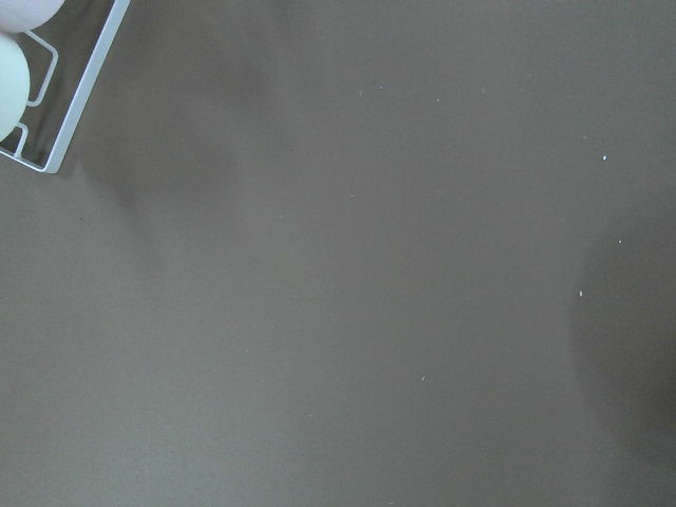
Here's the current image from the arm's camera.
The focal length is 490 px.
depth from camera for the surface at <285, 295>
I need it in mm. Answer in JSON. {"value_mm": 367}
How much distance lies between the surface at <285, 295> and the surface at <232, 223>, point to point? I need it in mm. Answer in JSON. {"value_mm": 66}
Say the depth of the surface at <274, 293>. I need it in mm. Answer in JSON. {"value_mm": 368}
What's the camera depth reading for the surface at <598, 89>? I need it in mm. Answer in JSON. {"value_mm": 344}
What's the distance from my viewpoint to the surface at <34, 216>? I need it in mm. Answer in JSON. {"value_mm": 375}
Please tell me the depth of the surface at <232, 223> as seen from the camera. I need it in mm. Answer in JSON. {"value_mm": 366}
